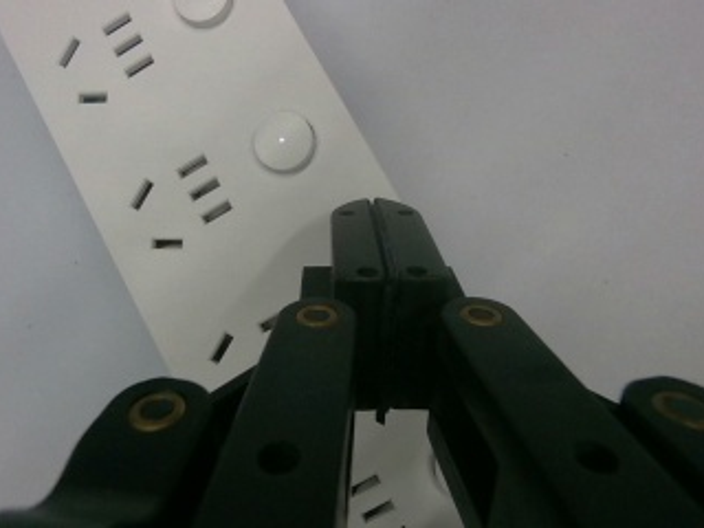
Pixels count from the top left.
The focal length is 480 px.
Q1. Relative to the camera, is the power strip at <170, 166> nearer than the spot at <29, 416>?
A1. Yes

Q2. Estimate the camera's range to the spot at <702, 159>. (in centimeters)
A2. Depth: 13.3 centimeters.

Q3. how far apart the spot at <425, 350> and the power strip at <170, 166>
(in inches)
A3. It comes to 3.0 inches.

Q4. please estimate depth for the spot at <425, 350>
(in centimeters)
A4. Around 8.1 centimeters.

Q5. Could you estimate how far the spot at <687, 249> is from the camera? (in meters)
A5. Looks like 0.132 meters.

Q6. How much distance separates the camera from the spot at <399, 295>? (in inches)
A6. Around 3.1 inches.

